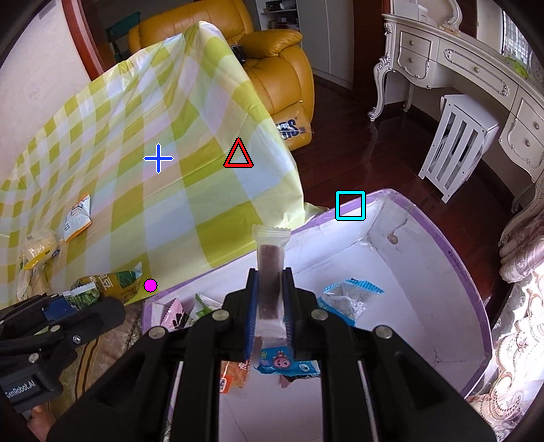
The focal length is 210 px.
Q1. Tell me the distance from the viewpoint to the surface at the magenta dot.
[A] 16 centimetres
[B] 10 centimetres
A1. A

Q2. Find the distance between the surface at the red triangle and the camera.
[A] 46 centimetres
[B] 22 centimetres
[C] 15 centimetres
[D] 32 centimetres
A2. B

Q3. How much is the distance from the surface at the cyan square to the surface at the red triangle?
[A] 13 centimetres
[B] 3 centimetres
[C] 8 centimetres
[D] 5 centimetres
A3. A

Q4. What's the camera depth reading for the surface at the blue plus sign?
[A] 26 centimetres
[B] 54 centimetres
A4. A

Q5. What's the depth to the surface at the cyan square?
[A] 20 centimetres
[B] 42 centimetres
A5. A

